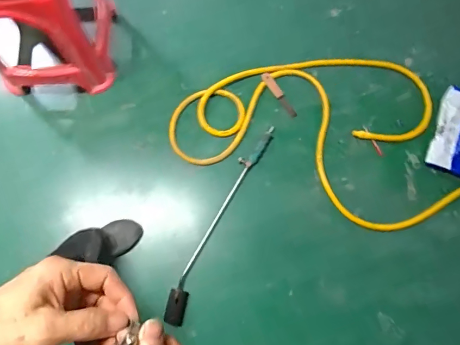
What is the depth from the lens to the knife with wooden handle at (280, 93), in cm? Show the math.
Opposite edges: (263, 73), (296, 116)
Physical span across the view ≈ 18.3 cm
Span in the image = √((296 − 263)² + (116 − 73)²) = 54 px
Focal length ≈ 400 px
Depth = focal length × physical span / span in the image = 400 × 18.3 / 54 = 135.6 cm
